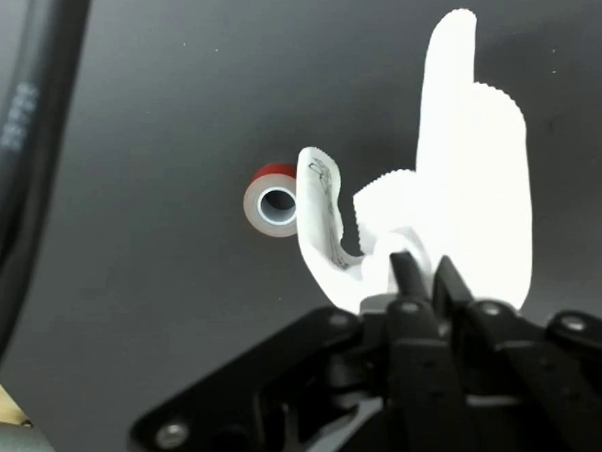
> The surface at 143,142 is less than 18 centimeters from camera, true?
No
> How far away from the viewer does the surface at 233,399 sit? Reply in plain English.
The camera is 9.3 centimeters from the surface at 233,399.
> How far is the surface at 530,27 away from the surface at 143,142? Reply in plain English.
Straight line: 29.0 centimeters.
> How far off is the surface at 259,187 from whoever took this picture? Reply in plain English.
Roughly 37.7 centimeters from the viewpoint.
> I want to know how far the surface at 82,338 is from the camera. Reply in plain English.
49.4 centimeters.
> Find the distance between the surface at 273,286 and the camera. Reply in plain English.
44.6 centimeters or so.
